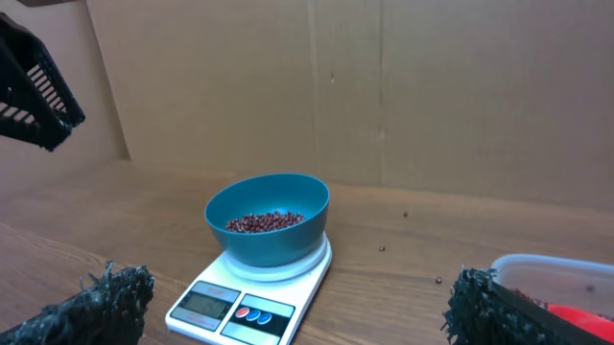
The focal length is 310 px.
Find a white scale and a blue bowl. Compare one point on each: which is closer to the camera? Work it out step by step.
White scale: at (242, 306), depth ≈ 36.0 cm
Blue bowl: at (280, 192), depth ≈ 49.8 cm
Comparison: 36.0 < 49.8
Answer: white scale
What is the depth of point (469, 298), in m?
0.088
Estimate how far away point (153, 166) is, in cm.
94.4
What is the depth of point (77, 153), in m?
0.932
